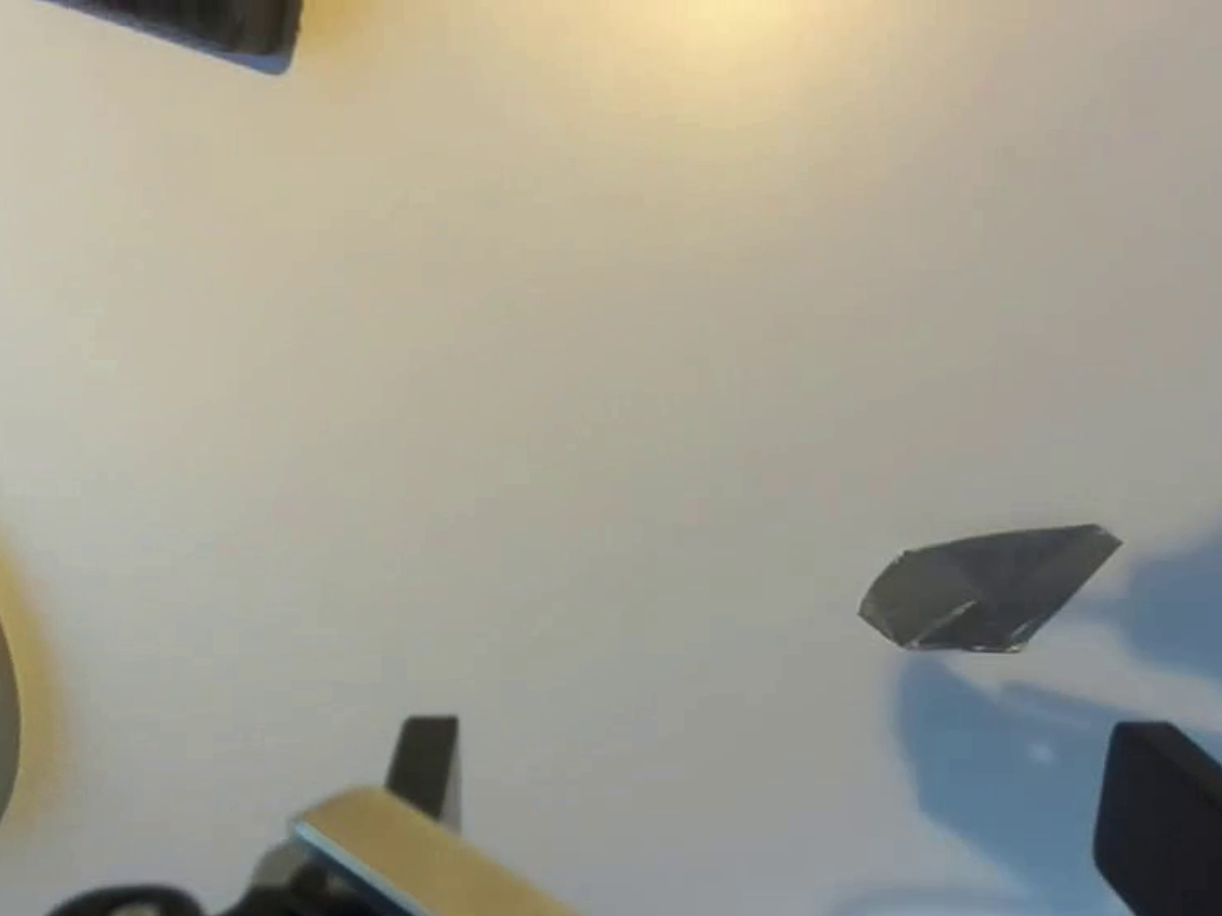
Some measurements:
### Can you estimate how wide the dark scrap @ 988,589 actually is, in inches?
1.4 in

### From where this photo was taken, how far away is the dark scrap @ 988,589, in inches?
13.9 in

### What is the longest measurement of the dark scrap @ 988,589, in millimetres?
65 mm

